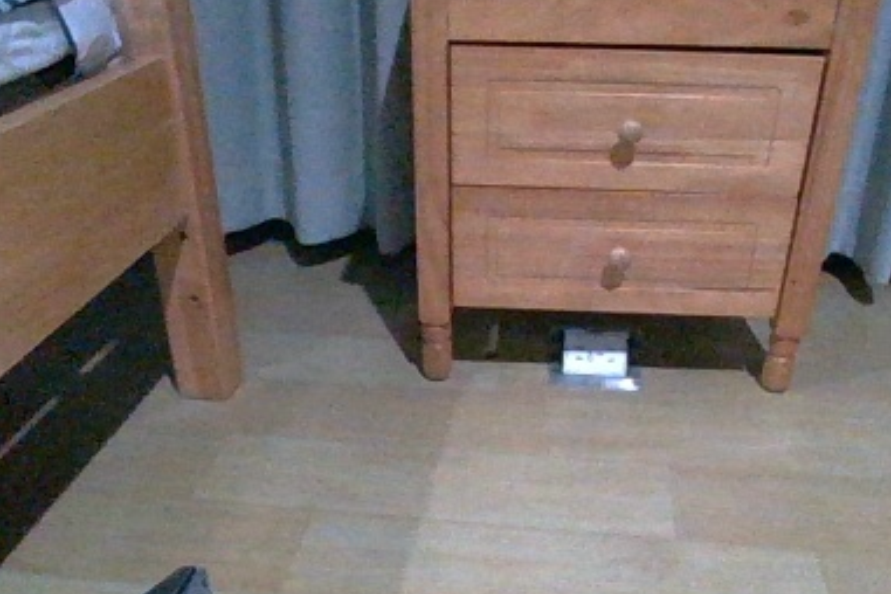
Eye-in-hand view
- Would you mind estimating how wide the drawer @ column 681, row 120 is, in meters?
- 0.140 meters.
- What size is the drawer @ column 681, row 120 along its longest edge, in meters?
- 0.373 meters.
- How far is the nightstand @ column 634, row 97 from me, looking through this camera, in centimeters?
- 95.8 centimeters.
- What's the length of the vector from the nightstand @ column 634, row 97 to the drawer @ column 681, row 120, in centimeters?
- 5.5 centimeters.
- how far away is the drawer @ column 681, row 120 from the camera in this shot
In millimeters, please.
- 967 millimeters.
